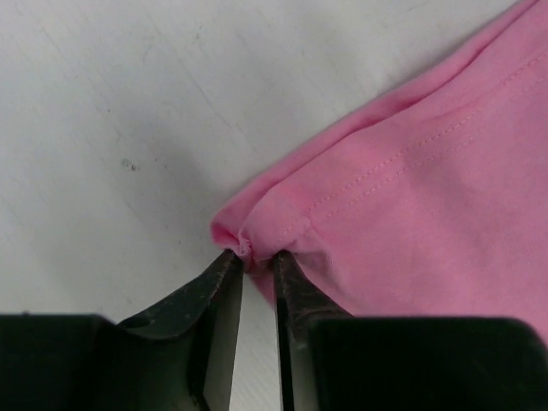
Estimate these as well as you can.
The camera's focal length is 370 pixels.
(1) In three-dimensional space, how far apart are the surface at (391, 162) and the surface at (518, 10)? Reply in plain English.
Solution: Straight line: 2.4 in.
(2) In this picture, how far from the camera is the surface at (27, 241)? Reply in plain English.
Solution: Its depth is about 6.6 in.
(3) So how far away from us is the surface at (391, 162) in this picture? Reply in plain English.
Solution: That's 5.1 in.
